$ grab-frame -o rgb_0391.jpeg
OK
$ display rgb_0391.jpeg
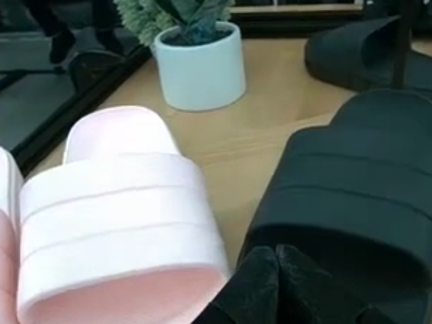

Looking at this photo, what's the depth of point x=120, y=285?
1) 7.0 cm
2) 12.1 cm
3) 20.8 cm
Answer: 3) 20.8 cm
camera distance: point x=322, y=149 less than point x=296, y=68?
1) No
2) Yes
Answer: 2) Yes
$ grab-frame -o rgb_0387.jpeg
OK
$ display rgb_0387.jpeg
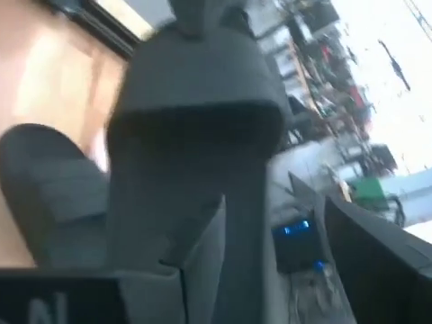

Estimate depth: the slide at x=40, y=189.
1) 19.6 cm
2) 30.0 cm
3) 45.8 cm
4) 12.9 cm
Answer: 2) 30.0 cm
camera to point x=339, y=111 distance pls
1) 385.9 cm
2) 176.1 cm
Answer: 1) 385.9 cm
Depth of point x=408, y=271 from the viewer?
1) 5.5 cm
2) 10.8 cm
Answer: 1) 5.5 cm
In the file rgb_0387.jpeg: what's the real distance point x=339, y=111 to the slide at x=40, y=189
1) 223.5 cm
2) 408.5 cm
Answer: 2) 408.5 cm
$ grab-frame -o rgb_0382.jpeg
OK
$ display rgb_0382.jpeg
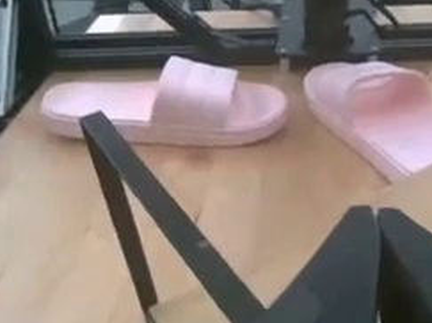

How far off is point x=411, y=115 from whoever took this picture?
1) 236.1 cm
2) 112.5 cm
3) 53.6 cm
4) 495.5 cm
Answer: 3) 53.6 cm
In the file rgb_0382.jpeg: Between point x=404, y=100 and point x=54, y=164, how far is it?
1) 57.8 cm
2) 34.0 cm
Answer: 2) 34.0 cm
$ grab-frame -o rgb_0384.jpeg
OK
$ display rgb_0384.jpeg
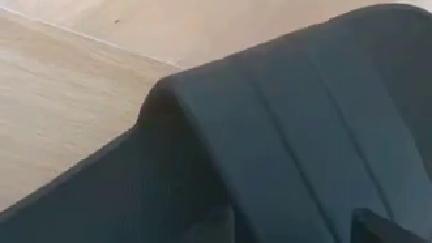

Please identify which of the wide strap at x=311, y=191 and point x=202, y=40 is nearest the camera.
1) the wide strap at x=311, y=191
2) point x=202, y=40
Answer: 1) the wide strap at x=311, y=191
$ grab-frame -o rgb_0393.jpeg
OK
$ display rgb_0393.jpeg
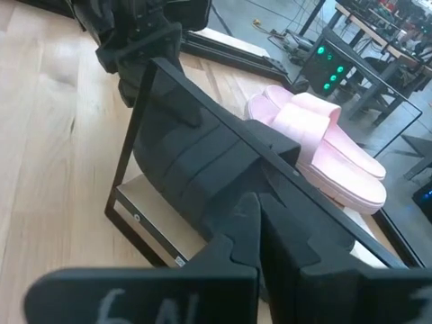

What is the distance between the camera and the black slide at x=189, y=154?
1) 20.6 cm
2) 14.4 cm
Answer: 1) 20.6 cm
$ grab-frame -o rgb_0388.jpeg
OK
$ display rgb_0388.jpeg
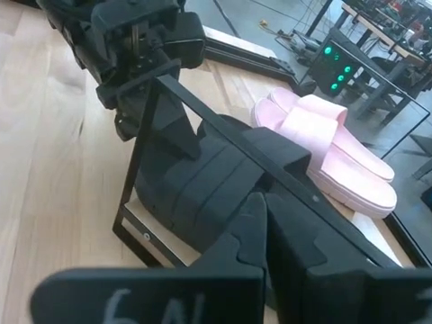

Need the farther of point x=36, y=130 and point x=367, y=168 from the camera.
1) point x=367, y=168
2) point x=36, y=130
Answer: 1) point x=367, y=168
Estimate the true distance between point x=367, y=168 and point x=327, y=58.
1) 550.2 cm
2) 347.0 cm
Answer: 2) 347.0 cm
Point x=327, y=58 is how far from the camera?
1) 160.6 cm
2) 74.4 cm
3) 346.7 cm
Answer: 3) 346.7 cm
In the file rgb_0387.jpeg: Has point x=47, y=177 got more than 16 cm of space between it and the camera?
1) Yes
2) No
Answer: 1) Yes
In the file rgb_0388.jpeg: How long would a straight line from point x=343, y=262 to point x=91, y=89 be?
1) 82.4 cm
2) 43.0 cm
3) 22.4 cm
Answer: 2) 43.0 cm
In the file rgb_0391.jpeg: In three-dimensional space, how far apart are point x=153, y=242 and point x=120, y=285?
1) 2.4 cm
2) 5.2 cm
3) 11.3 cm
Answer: 1) 2.4 cm
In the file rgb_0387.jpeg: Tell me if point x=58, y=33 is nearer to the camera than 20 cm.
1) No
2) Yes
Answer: 1) No
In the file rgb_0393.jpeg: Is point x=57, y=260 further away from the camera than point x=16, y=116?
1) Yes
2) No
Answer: 2) No
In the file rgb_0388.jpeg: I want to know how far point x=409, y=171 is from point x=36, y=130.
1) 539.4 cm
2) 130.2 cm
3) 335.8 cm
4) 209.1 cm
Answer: 3) 335.8 cm
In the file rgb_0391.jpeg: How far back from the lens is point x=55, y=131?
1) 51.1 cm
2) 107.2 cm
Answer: 1) 51.1 cm
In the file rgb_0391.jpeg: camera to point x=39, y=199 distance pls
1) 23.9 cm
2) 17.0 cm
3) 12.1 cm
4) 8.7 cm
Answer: 1) 23.9 cm
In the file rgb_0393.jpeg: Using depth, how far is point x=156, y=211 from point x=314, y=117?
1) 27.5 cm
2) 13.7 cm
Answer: 1) 27.5 cm
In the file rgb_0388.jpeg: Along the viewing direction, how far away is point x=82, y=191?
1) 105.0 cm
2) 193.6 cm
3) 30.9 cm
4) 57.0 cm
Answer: 3) 30.9 cm
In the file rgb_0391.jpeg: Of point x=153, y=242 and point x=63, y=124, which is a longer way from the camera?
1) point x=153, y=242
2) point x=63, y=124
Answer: 2) point x=63, y=124
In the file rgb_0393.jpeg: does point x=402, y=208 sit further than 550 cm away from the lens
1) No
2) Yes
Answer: 1) No
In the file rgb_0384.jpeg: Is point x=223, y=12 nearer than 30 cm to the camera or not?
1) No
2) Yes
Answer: 2) Yes
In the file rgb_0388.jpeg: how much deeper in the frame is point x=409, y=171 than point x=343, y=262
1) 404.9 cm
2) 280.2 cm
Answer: 2) 280.2 cm
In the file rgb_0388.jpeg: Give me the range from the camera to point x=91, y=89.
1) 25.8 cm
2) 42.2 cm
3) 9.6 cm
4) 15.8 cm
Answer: 2) 42.2 cm
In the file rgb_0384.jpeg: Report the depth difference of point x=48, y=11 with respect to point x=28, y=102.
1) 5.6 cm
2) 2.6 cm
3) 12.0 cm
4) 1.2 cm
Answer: 1) 5.6 cm
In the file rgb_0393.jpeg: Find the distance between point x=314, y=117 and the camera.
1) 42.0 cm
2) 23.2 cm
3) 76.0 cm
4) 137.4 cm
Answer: 1) 42.0 cm
